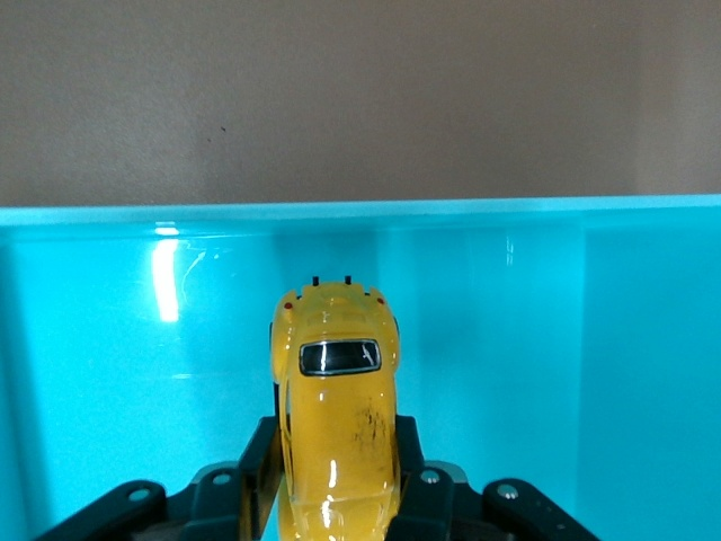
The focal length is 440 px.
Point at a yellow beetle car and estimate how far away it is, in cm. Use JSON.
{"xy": [334, 333], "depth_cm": 14.2}
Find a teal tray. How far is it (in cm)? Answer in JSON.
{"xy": [559, 320], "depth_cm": 25.8}
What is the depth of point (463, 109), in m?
0.228
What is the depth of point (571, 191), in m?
0.249
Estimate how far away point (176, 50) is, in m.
0.194
